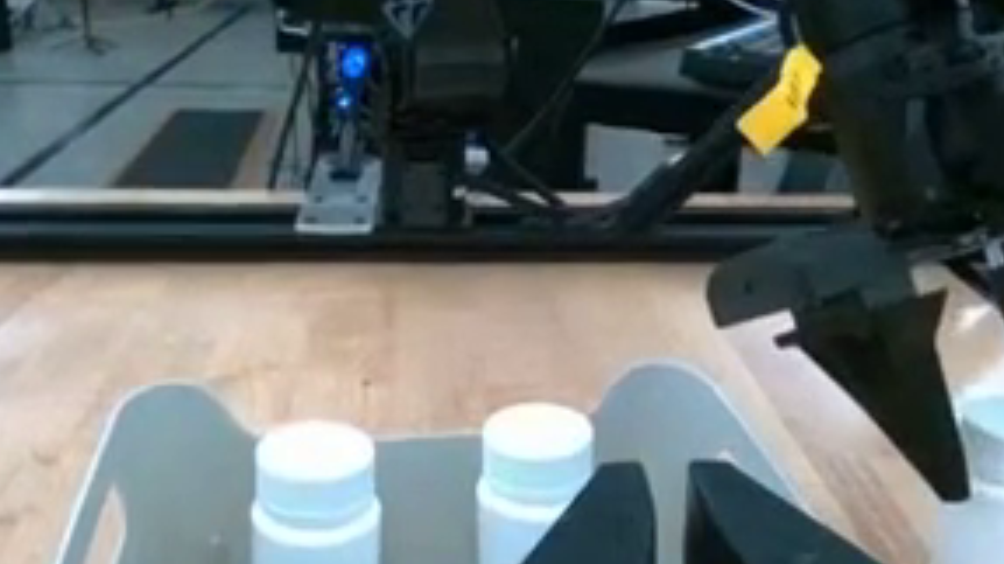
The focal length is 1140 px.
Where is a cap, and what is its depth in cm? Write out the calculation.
Pixel: (316, 457)
Opposite edges: (257, 474), (372, 474)
Size in pixels = 372 - 257 = 115 px
Real size: about 3.4 cm
Depth = focal length * real size / size in pixels = 1140 * 3.4 / 115 = 33.7 cm
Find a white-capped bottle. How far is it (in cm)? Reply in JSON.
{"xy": [533, 481], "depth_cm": 34.7}
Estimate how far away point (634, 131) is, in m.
1.114
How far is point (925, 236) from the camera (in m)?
0.374
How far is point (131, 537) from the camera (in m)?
0.342
